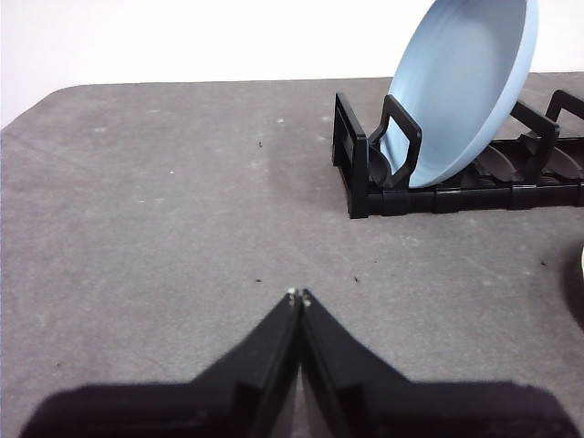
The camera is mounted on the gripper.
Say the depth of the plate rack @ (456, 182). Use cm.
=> 37
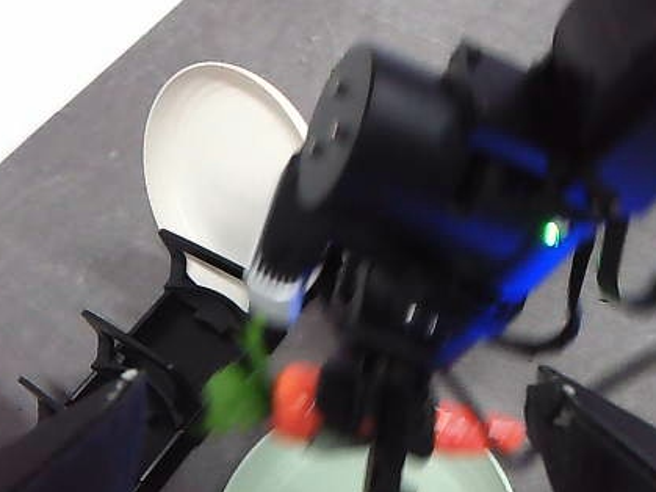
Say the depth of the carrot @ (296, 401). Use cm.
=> 32
